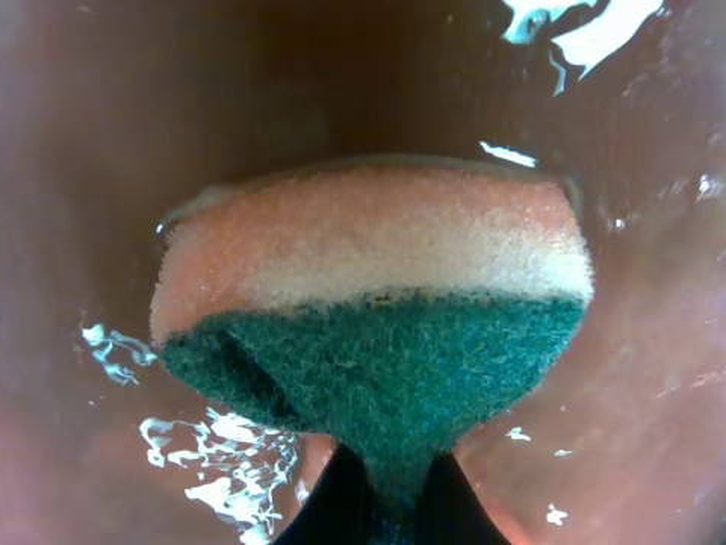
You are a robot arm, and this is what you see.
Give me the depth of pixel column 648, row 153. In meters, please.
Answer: about 0.067 m
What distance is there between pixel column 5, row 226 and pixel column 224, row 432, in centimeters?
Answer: about 4.9 cm
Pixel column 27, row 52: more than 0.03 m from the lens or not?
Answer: yes
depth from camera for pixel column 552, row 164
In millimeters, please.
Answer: about 68 mm
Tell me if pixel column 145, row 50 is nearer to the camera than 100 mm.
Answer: yes
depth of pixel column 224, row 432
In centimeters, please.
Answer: about 9.2 cm
